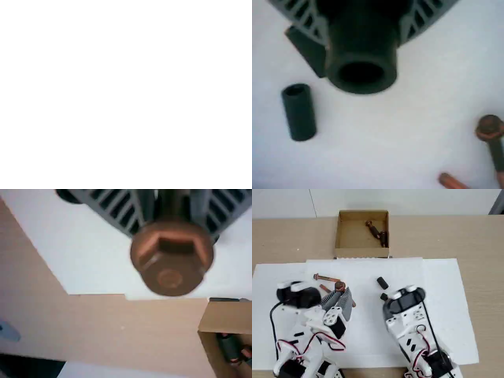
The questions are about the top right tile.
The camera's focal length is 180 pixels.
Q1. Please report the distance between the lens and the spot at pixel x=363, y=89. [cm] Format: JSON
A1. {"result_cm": 8.5}

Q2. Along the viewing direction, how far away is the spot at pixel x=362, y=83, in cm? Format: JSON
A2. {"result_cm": 8.5}

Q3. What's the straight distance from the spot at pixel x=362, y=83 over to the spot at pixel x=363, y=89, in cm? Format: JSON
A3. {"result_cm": 0.3}

